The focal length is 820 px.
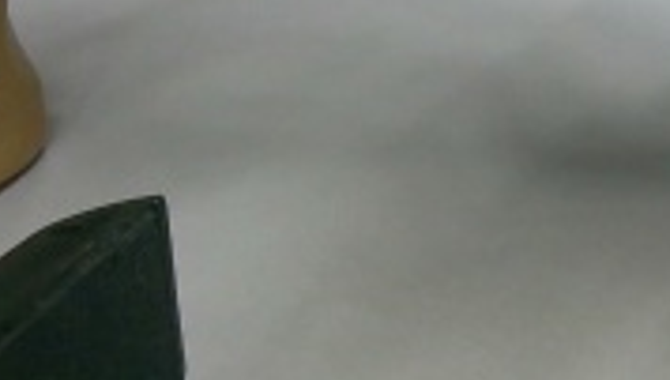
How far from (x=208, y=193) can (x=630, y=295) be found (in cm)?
12.3

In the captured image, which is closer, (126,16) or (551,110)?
(551,110)

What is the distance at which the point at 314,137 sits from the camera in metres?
0.27

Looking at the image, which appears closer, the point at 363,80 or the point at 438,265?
the point at 438,265

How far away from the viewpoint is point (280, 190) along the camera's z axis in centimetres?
24.7

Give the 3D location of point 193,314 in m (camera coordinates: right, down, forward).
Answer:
(-0.034, 0.031, 0.212)

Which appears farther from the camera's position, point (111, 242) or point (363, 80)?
point (363, 80)

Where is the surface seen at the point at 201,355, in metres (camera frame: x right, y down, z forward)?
(-0.030, 0.039, 0.202)

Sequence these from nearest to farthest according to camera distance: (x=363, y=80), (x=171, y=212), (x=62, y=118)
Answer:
(x=171, y=212), (x=62, y=118), (x=363, y=80)

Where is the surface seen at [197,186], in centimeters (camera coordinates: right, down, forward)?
(-3.8, -0.1, 24.8)

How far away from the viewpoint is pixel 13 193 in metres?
0.24

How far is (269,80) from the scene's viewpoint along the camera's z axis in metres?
0.29

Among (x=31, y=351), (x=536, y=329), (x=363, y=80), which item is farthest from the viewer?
(x=363, y=80)

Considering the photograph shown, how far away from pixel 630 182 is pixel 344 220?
94 millimetres

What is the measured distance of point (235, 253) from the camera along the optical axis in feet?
0.75

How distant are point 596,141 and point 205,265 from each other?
0.443 feet

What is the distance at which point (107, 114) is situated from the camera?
0.27 m

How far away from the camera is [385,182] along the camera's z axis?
0.823ft

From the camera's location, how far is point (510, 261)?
227 millimetres

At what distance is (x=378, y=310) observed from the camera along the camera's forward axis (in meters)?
0.21

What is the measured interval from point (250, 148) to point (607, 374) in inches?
5.01

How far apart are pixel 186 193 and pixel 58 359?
174mm
